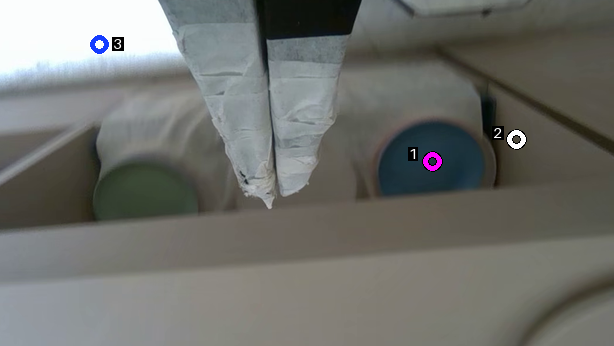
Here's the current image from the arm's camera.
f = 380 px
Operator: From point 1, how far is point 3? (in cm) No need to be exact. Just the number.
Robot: 97
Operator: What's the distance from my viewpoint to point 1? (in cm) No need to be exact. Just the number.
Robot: 69
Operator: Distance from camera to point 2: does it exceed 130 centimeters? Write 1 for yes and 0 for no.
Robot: 0
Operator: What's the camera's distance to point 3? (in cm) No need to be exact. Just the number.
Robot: 106
